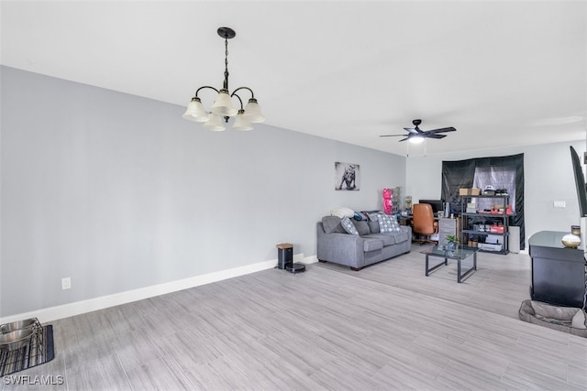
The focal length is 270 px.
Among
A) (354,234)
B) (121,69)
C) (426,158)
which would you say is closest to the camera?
(121,69)

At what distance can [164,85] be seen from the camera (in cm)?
285

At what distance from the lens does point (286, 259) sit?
4.42m

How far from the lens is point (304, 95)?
10.3ft

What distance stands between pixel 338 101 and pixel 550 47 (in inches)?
74.6

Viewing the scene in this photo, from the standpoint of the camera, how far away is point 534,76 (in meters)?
2.50

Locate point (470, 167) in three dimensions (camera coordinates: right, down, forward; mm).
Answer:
(4368, -700, 6527)

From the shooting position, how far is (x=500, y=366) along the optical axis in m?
1.95

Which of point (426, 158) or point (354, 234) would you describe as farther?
point (426, 158)

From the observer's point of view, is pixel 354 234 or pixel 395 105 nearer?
pixel 395 105

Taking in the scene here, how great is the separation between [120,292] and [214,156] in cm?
201

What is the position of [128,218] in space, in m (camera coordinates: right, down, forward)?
(-1.91, 0.27, 3.08)

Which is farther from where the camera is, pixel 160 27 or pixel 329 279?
pixel 329 279

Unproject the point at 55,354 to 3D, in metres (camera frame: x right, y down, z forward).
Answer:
(-1.87, 1.26, 2.09)

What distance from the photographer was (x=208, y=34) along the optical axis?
1919 millimetres

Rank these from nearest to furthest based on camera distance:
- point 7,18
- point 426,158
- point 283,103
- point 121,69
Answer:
point 7,18, point 121,69, point 283,103, point 426,158

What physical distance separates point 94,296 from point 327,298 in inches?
103

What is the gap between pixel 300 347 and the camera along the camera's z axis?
2.20 meters

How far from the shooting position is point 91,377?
72.4 inches

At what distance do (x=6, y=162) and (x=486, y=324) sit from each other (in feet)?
15.7

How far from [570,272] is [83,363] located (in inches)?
183

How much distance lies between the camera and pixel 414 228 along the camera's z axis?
6656mm

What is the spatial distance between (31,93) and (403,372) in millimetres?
4048
